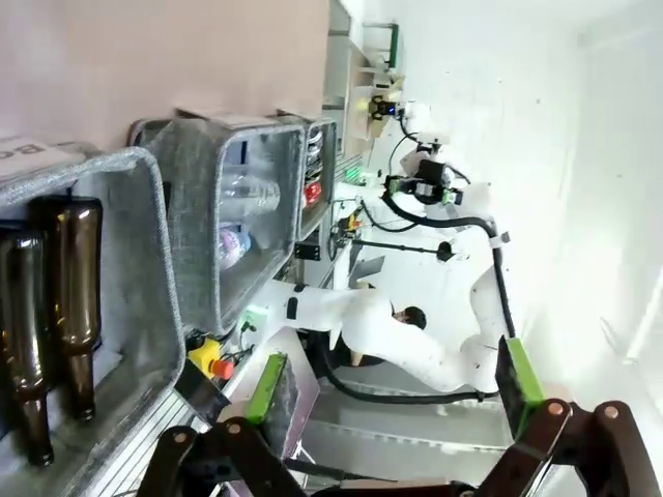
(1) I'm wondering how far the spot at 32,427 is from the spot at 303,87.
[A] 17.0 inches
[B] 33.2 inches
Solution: [B] 33.2 inches
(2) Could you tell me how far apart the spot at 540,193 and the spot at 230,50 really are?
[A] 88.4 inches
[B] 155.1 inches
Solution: [B] 155.1 inches
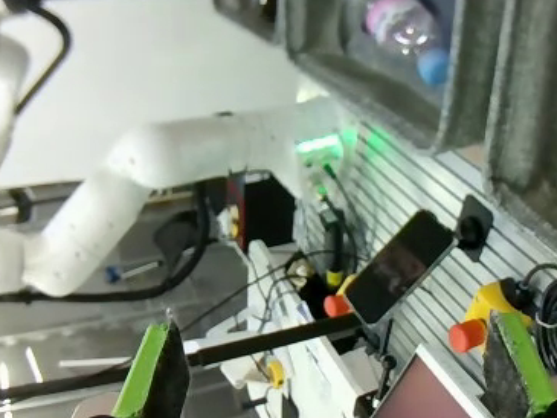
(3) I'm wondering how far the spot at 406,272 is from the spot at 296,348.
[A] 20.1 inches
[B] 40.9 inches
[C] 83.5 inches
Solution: [A] 20.1 inches
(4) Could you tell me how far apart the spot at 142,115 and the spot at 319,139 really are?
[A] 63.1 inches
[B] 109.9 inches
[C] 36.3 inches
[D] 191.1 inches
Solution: [C] 36.3 inches
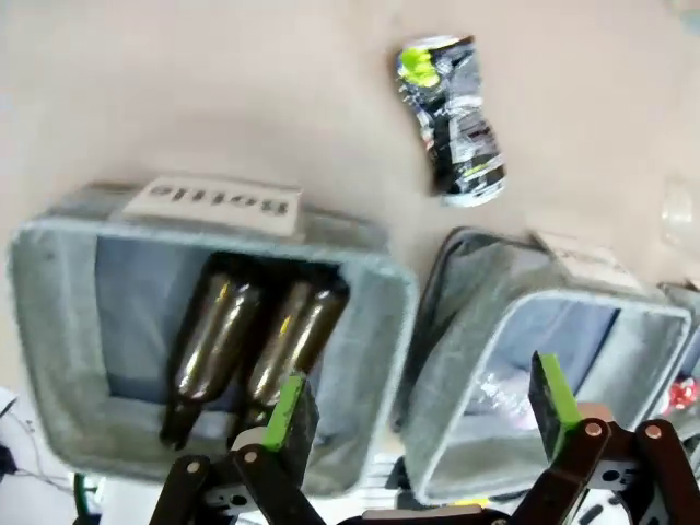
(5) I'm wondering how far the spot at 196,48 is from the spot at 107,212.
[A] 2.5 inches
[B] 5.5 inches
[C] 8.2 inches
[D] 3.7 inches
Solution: [B] 5.5 inches
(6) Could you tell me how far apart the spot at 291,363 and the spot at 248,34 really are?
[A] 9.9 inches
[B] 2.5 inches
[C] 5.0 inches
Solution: [A] 9.9 inches
